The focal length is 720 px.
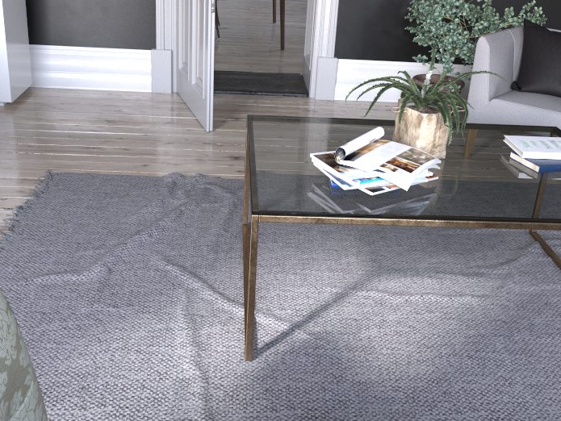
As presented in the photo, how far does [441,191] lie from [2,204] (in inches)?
86.9

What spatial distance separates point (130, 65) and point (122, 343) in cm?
352

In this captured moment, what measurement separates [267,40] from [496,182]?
5770 mm

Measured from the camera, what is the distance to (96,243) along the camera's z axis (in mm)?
3194

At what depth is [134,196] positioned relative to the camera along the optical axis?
12.2 ft

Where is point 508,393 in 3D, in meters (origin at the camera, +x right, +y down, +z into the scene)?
(0.76, 0.61, 2.37)

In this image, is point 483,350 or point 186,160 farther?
point 186,160

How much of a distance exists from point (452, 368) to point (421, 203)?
1.95ft

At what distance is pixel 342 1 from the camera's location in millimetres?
5502

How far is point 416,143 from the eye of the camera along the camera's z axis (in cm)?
273

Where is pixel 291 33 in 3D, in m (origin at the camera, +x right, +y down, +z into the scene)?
(0.14, -2.11, 8.52)

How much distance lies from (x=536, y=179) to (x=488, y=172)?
17cm

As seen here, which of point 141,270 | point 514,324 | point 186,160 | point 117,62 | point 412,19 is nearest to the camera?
point 514,324

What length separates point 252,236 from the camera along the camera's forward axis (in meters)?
2.26

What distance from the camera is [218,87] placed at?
19.2 ft

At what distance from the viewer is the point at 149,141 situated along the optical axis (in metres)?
4.56

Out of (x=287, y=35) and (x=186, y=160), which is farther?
(x=287, y=35)

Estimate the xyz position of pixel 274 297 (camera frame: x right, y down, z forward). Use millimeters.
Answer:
(-22, 345, 2854)

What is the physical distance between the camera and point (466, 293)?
2.96 meters

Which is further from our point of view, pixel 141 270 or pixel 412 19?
pixel 412 19

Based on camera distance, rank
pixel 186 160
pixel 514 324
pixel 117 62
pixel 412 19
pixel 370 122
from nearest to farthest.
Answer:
pixel 514 324 → pixel 370 122 → pixel 186 160 → pixel 412 19 → pixel 117 62

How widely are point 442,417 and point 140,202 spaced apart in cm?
199

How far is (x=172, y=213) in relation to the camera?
3.48m
